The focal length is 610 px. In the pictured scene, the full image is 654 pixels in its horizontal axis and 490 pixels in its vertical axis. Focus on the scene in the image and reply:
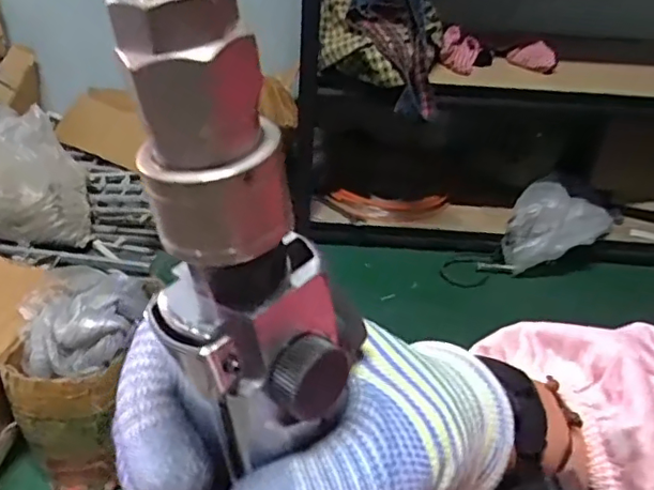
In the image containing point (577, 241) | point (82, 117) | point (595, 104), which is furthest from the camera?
point (82, 117)

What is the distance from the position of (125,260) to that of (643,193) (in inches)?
44.68

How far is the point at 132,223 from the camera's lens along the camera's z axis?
1333 mm

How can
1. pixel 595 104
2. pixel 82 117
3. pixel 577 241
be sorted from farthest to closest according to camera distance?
pixel 82 117, pixel 577 241, pixel 595 104

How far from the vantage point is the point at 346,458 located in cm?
13.9

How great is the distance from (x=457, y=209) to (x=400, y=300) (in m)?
0.24

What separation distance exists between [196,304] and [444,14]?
163.7 cm

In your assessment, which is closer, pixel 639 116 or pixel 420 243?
pixel 639 116

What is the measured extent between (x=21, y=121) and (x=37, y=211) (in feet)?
0.70

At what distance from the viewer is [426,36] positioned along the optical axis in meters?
1.14

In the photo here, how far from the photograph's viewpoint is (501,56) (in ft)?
4.30

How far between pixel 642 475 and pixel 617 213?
4.328 ft

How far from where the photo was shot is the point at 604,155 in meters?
1.28

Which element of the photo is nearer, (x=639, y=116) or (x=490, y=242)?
(x=639, y=116)

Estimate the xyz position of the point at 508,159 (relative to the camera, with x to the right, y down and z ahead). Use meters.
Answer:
(0.426, -0.200, 1.455)

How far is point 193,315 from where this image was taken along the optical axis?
12.5 centimetres

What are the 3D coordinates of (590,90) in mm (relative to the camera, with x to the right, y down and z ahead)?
(487, -287, 1155)

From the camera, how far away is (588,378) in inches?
11.17

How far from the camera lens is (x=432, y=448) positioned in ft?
0.51

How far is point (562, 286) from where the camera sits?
4.562 ft

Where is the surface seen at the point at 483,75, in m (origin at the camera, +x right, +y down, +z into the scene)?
(0.299, -0.325, 1.186)

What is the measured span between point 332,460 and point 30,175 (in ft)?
4.16

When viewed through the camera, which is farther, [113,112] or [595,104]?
[113,112]
